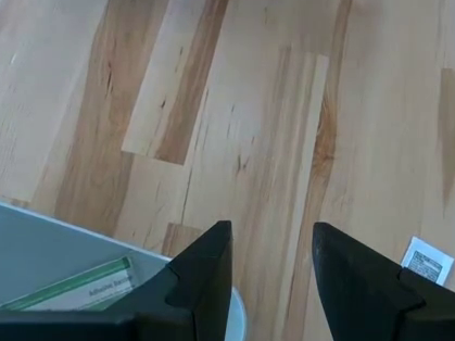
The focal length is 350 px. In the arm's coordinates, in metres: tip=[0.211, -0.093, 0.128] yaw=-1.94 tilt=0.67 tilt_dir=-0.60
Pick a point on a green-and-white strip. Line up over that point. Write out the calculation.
Green-and-white strip: pixel (87, 291)
Where the gripper would land: (227, 267)
Offset right in the image ≈ -0.084 m
Offset up in the image ≈ -0.014 m
Image right, in the arm's axes = (cos(yaw), sin(yaw)) = (cos(-1.94), sin(-1.94)) = (-0.361, -0.933)
Image up, in the arm's axes = (-sin(yaw), cos(yaw)) = (0.933, -0.361)
Move = offset right · image right + offset up · image up = -0.084 · (-0.361, -0.933) + (-0.014) · (0.933, -0.361) = (0.017, 0.083) m
Goal = tip + move = (0.211, -0.093) + (0.017, 0.083) = (0.228, -0.010) m
Length of the move = √(0.017² + 0.083²) = 0.085 m
Already lined up (within 0.02 m)? 0.085 ≥ 0.02, so no
